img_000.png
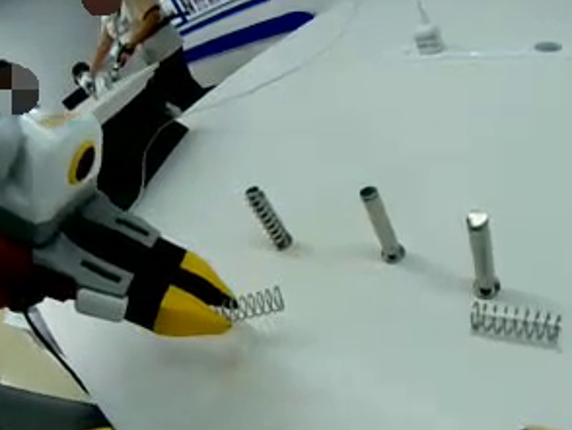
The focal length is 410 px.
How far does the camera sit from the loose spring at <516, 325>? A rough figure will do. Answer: About 19cm
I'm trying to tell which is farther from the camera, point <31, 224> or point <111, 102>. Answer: Point <111, 102>
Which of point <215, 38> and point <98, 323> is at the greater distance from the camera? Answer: Point <215, 38>
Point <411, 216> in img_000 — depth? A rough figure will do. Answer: About 30cm
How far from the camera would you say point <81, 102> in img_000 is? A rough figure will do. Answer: About 303cm
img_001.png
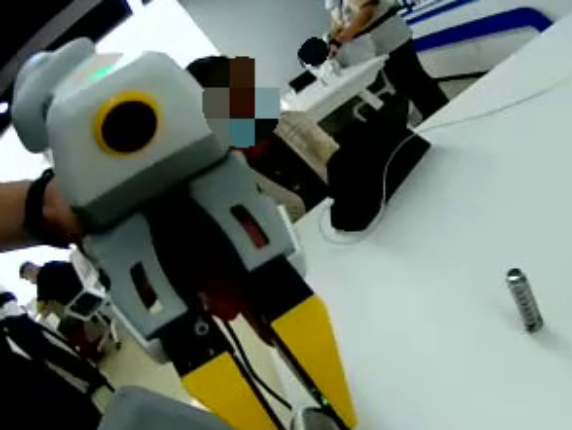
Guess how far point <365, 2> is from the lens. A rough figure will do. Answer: About 208cm
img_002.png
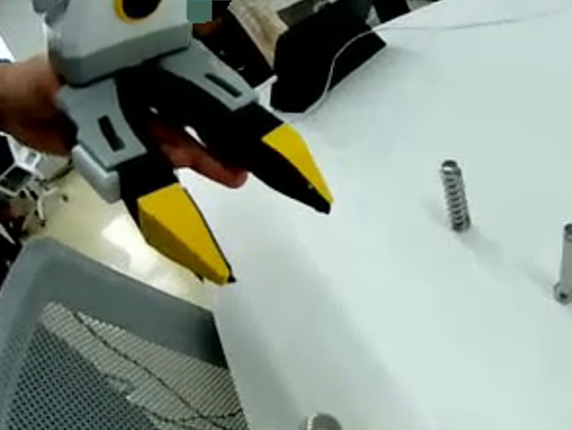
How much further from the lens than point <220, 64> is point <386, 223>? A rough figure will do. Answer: About 11cm
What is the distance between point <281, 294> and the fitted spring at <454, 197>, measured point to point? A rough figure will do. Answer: About 15cm
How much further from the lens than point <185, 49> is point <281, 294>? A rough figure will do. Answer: About 10cm
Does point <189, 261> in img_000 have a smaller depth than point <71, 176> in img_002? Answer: Yes
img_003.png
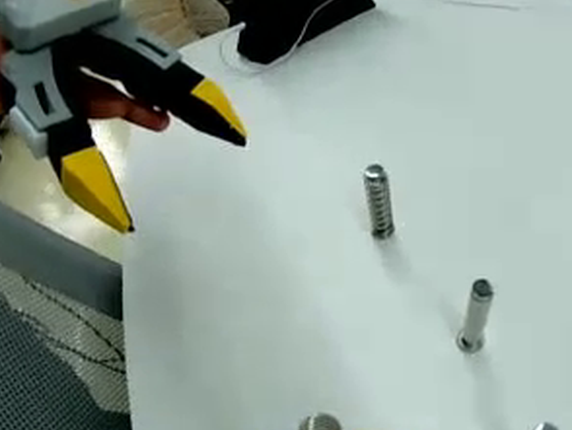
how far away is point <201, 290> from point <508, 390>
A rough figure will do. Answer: About 22cm
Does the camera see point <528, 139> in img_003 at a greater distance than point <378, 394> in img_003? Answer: Yes
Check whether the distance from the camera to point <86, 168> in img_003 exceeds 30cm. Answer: No
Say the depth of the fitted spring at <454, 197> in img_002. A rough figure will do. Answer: About 27cm
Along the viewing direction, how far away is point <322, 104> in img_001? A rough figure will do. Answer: About 207cm
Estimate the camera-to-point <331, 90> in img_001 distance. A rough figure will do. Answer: About 210cm
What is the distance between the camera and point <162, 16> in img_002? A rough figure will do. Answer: About 19cm
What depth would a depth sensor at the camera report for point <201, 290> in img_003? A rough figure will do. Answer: About 29cm
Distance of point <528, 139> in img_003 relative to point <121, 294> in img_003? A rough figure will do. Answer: About 38cm
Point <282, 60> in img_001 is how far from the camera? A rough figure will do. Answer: About 446cm
